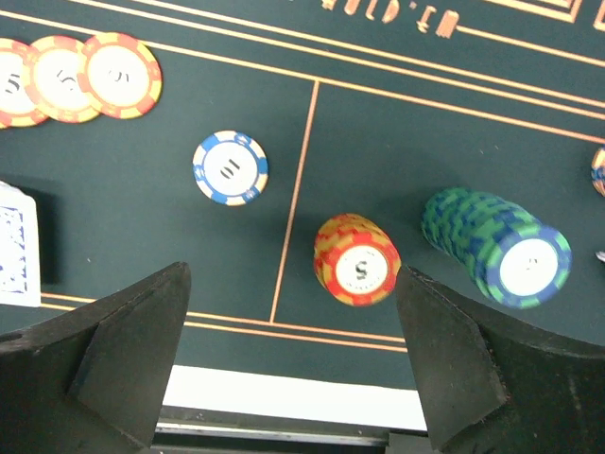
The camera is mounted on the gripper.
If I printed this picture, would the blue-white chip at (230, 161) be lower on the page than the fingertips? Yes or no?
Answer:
no
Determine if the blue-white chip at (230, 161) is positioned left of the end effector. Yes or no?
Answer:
yes
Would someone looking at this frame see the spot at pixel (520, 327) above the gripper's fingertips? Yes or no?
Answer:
no
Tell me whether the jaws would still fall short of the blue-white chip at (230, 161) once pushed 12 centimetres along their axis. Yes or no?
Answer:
no
